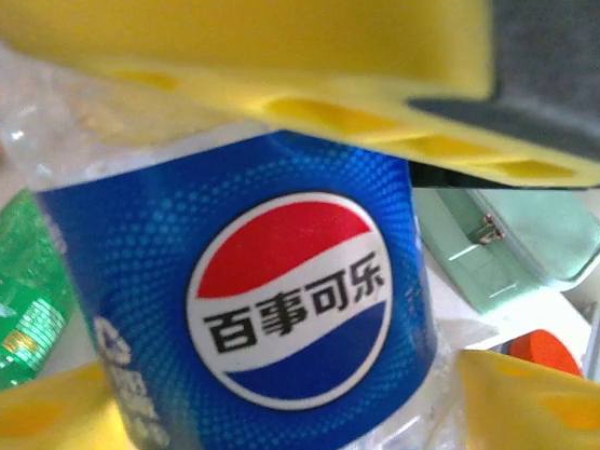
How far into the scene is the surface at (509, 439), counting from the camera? approx. 7.1 cm
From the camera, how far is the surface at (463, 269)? approx. 44.3 cm
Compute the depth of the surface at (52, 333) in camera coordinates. approx. 20.9 cm
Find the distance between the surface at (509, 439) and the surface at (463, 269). approx. 39.6 cm
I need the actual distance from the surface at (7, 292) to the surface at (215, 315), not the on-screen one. approx. 19.3 cm
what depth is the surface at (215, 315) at approx. 4.9 cm
